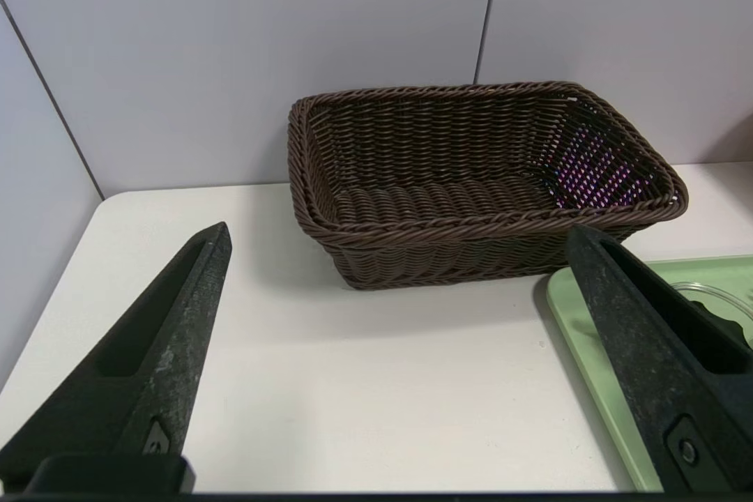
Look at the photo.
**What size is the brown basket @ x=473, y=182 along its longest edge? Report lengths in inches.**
11.8 in.

